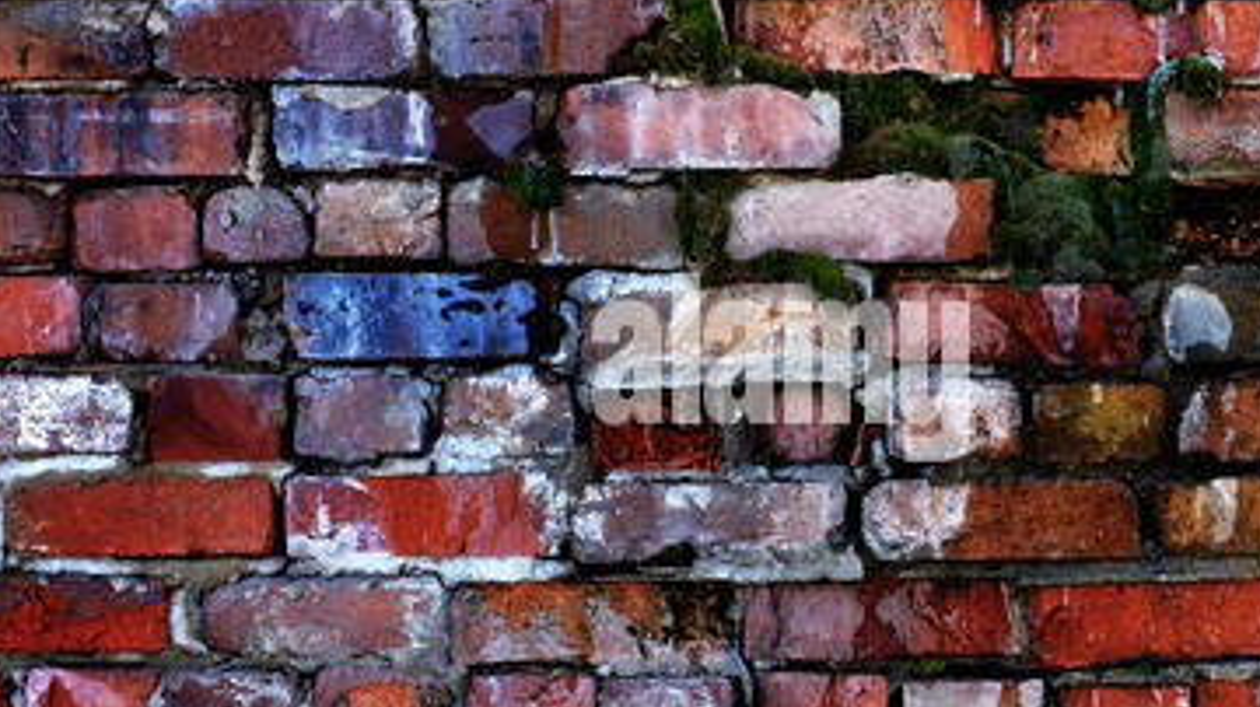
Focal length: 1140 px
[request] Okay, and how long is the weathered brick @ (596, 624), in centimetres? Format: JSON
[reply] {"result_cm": 22.1}
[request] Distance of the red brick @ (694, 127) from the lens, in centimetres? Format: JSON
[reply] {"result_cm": 90.1}
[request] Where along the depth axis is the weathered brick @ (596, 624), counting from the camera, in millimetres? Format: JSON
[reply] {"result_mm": 915}
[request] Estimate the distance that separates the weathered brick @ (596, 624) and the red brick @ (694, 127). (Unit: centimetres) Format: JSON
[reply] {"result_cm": 40.3}
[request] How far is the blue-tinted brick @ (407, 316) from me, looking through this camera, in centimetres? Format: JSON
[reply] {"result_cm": 90.3}
